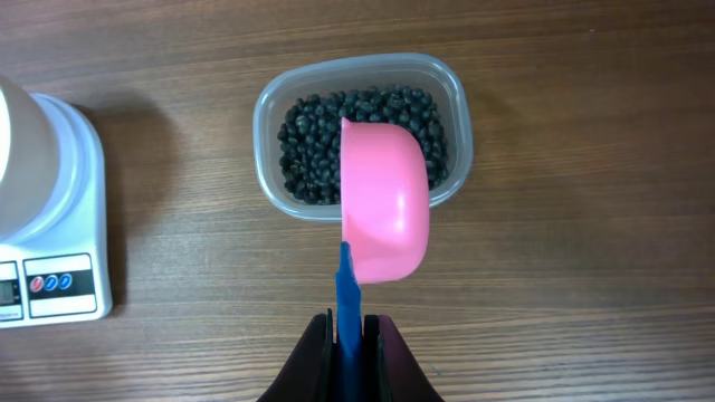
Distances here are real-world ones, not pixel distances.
The segment joining point (498, 340) and point (674, 383) has a length of 5.7 in.
The distance from the camera to point (498, 340) is 12.3 in.
The z-distance from the camera to point (674, 383) is 11.8 in.
Point (102, 316) lies at roughly 13.0 in from the camera.
Comparing point (140, 352) with point (447, 111), the object at greater depth is point (140, 352).
Point (447, 111) lies at a distance from point (657, 238) of about 8.6 in.
As the crow flies, point (577, 275) to point (140, 352) is 15.9 in.
